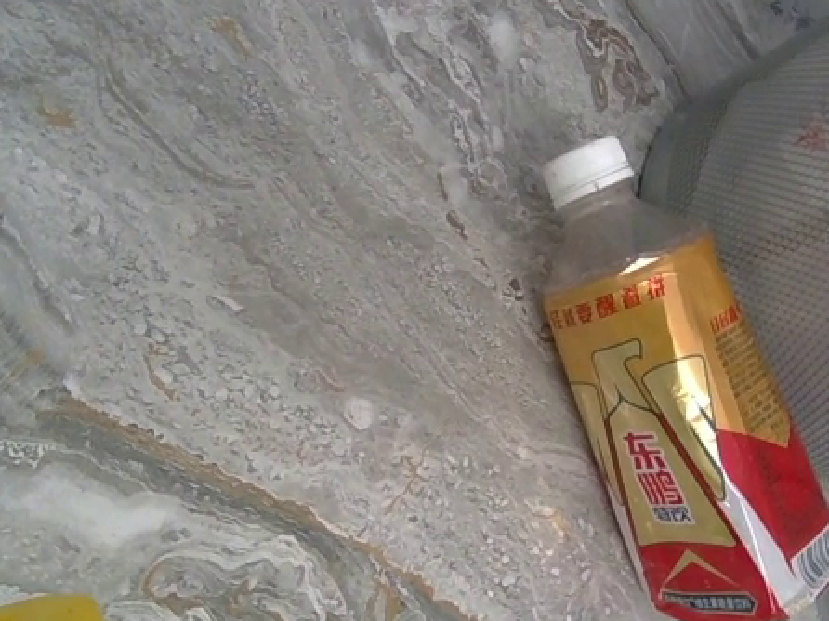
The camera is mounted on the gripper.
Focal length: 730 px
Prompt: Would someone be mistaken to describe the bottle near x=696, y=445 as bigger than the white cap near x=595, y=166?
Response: no

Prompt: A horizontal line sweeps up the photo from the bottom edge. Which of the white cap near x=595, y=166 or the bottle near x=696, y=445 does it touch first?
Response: the bottle

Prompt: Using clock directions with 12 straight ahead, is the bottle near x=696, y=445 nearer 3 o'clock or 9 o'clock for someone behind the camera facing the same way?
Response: 3 o'clock

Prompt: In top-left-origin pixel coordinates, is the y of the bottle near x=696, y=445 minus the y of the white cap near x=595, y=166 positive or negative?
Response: positive

